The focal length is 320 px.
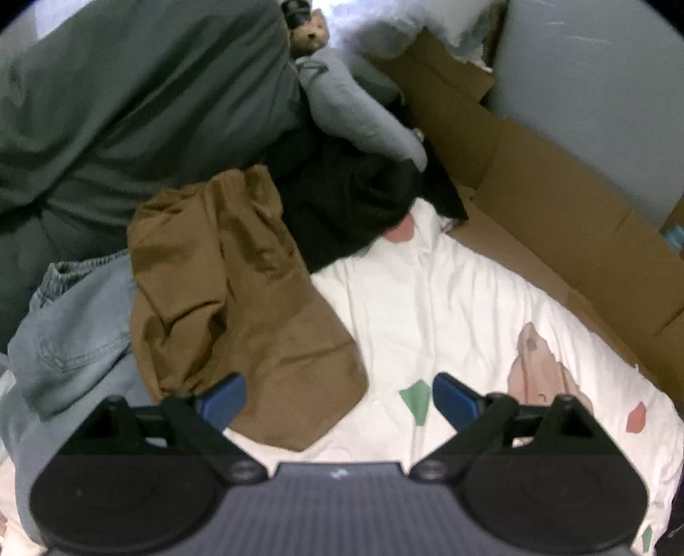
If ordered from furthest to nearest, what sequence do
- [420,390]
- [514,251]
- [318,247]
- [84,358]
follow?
[514,251], [318,247], [420,390], [84,358]

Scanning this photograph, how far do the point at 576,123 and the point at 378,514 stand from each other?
64.1 centimetres

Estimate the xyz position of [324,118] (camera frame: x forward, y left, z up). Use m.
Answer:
(0.426, 0.026, 0.275)

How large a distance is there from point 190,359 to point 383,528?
0.29 m

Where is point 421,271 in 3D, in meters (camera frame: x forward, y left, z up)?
(0.447, -0.115, 0.041)

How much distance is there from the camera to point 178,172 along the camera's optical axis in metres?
0.40

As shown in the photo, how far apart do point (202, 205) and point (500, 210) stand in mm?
569

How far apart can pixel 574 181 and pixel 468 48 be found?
30.8 cm

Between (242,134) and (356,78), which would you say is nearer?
(242,134)

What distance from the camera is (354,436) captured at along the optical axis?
330 millimetres

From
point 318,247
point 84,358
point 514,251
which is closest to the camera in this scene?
point 84,358

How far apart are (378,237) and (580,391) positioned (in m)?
0.40

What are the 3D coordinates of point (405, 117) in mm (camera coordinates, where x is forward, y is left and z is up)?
(569, -132, 377)

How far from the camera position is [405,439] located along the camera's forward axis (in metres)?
0.33

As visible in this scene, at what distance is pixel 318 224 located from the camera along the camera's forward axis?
0.42m

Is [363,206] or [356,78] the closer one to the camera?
[363,206]

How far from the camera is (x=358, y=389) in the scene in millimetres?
358

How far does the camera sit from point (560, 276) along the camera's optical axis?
0.54 metres

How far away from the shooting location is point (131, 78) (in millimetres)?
257

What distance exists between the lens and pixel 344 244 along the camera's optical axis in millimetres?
429

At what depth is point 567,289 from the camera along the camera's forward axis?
52.3cm

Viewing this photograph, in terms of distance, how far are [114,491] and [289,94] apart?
531mm

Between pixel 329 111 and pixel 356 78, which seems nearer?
pixel 329 111
